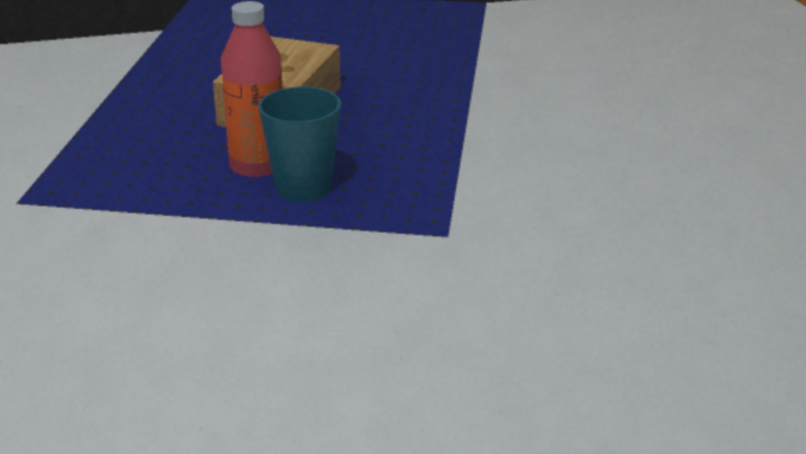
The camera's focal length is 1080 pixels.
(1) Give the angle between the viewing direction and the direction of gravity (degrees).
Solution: 57 degrees
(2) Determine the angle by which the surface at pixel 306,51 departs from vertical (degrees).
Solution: 90 degrees
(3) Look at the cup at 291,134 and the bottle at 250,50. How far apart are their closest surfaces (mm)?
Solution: 4 mm
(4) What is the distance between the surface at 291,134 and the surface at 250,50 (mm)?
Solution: 96 mm
